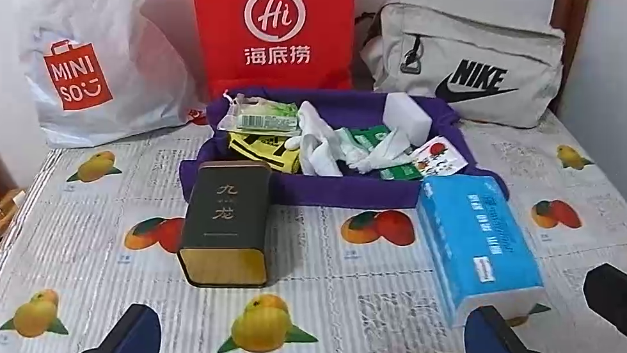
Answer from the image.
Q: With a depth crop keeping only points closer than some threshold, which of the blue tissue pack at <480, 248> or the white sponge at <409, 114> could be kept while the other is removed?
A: The blue tissue pack
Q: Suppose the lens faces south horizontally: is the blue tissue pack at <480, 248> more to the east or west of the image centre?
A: West
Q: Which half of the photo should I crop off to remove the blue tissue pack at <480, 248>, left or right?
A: Right
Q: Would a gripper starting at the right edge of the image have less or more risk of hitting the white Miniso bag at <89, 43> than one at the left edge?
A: Less
